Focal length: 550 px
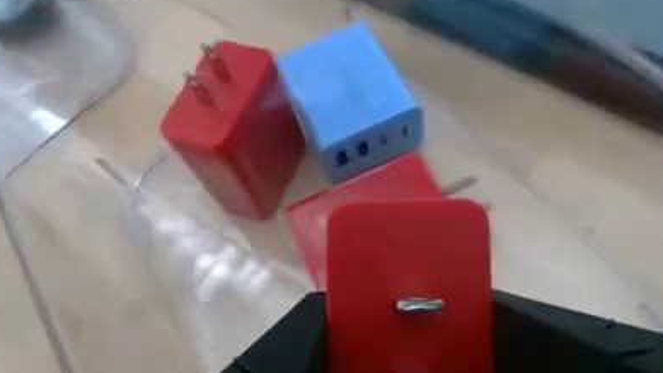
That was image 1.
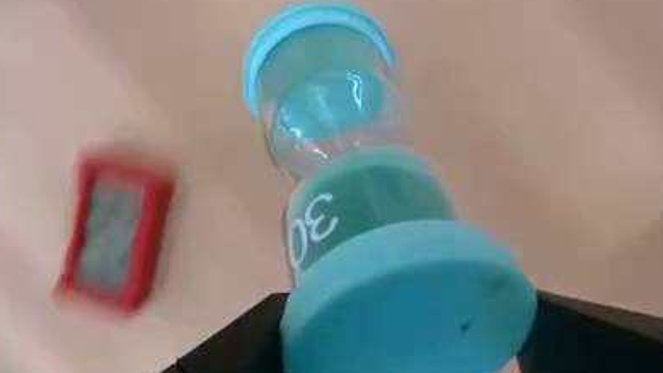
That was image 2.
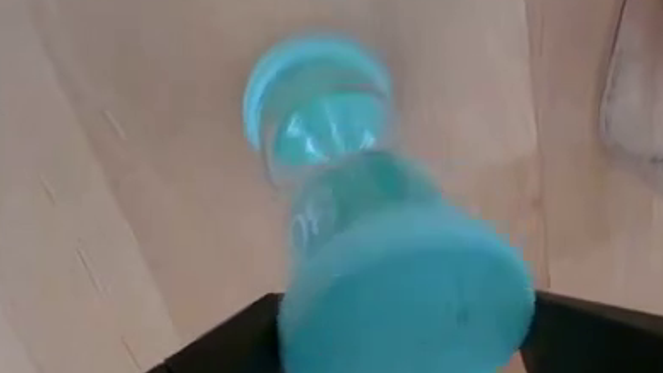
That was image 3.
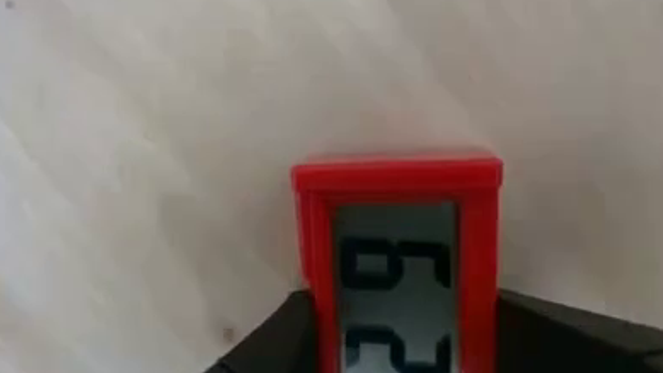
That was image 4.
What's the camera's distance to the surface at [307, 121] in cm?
about 10.4 cm
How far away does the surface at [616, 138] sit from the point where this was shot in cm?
about 10.2 cm
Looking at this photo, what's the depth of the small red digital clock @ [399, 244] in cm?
about 9.4 cm
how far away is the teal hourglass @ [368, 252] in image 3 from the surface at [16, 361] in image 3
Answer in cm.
about 15.7 cm
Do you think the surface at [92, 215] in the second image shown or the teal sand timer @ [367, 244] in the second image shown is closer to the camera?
the teal sand timer @ [367, 244] in the second image shown
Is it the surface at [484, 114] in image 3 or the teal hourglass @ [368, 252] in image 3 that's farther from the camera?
the surface at [484, 114] in image 3
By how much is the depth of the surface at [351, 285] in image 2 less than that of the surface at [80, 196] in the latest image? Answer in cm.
2.5 cm
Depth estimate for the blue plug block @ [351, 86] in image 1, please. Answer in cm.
about 22.8 cm
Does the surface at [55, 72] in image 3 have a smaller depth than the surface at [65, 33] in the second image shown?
yes
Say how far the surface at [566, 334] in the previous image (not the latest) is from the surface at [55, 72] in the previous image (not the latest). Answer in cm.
about 14.5 cm
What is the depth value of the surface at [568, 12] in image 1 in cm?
about 24.5 cm
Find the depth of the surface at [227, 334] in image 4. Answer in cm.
about 11.1 cm
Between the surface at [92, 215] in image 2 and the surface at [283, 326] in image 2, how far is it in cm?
about 16.6 cm
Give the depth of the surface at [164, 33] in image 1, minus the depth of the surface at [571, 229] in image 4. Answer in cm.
21.3 cm
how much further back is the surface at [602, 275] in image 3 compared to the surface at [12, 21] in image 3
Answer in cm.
about 7.1 cm
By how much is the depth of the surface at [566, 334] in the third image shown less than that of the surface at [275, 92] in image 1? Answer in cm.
13.2 cm
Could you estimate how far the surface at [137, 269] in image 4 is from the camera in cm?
about 11.0 cm
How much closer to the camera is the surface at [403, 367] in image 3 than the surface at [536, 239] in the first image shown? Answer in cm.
12.1 cm
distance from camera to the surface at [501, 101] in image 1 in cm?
about 25.0 cm
